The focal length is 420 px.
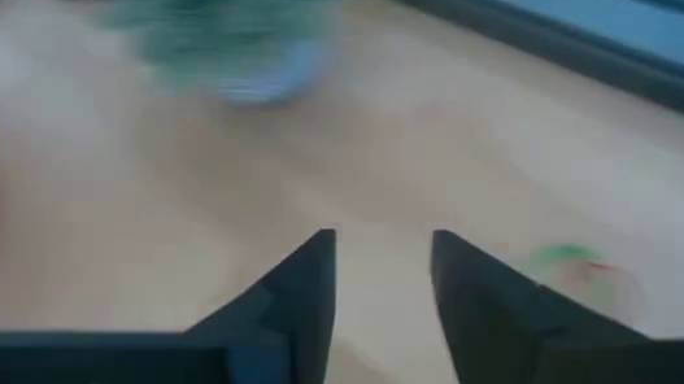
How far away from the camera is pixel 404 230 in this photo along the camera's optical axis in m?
0.261

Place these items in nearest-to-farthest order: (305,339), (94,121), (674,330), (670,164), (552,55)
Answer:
(305,339) < (674,330) < (670,164) < (552,55) < (94,121)

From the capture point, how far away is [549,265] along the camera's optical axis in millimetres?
237

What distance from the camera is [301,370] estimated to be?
0.072 metres

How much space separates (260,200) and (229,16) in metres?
0.116

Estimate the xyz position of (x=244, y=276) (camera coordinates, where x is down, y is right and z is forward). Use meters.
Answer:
(0.052, -0.060, 0.261)

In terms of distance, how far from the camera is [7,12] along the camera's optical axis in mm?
443

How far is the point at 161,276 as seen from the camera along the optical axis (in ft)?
0.881

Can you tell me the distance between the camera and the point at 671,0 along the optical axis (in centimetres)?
31.5

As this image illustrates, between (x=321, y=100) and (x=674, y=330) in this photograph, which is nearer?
(x=674, y=330)

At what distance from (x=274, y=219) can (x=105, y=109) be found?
189 mm

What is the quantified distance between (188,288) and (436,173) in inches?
6.79

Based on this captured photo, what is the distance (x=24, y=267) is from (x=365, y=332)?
236 mm

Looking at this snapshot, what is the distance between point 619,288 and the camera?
8.89 inches

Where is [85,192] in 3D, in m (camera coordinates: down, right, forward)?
(0.000, -0.189, 0.311)

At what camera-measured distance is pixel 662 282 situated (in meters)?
0.225

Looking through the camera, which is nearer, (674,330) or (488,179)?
(674,330)

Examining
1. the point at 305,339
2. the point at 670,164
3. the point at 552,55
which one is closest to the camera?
the point at 305,339

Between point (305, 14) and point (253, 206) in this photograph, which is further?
point (253, 206)

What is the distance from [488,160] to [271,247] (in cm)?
15.0

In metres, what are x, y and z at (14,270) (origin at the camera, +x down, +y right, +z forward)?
(0.053, -0.222, 0.286)

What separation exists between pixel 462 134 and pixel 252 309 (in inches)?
9.80

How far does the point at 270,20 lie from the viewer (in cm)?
23.7
